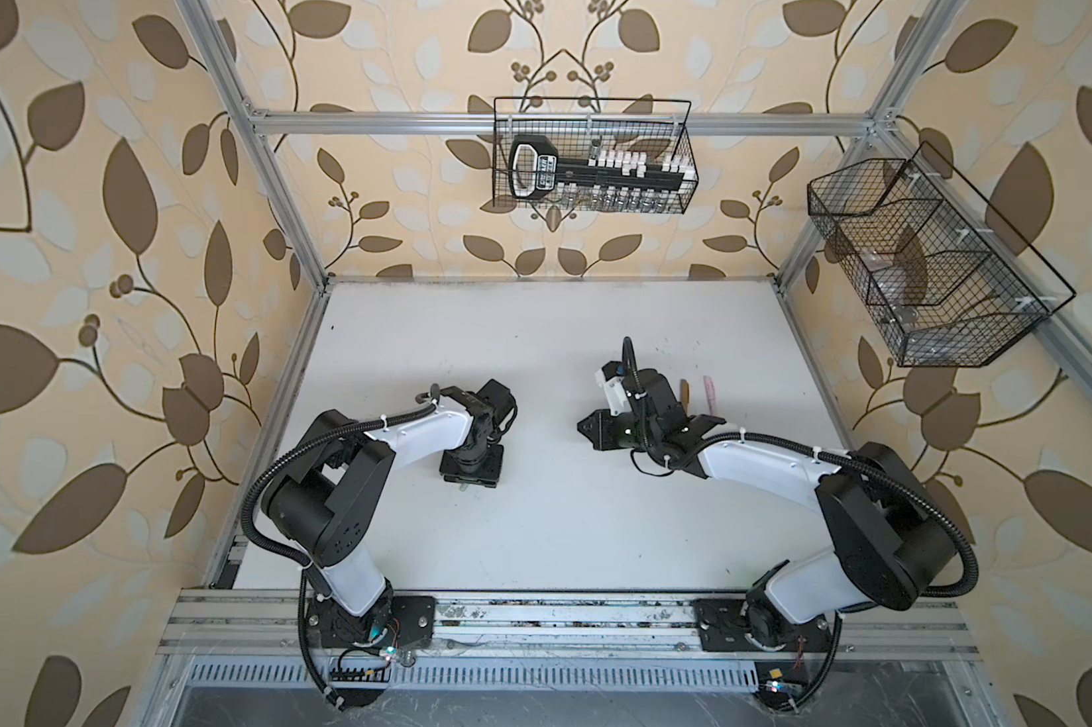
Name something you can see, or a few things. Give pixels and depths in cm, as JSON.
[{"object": "aluminium base rail", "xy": [507, 641], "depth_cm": 74.0}]
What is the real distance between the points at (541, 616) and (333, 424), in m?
0.495
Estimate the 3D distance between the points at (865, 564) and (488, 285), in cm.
92.7
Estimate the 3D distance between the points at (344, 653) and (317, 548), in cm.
39.5
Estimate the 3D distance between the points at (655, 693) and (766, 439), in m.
0.426
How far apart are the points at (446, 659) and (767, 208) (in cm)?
107.5
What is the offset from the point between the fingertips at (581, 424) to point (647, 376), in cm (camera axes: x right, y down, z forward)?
7.9, -10.4, -16.6
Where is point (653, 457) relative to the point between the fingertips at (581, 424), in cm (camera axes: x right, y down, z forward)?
7.7, 0.7, -20.5
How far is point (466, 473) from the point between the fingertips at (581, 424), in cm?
23.0
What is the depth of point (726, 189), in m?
1.059
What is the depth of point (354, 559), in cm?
56.1
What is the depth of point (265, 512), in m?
0.484
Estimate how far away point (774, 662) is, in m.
0.726
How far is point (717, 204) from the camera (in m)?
1.080
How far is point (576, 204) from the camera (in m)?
0.894
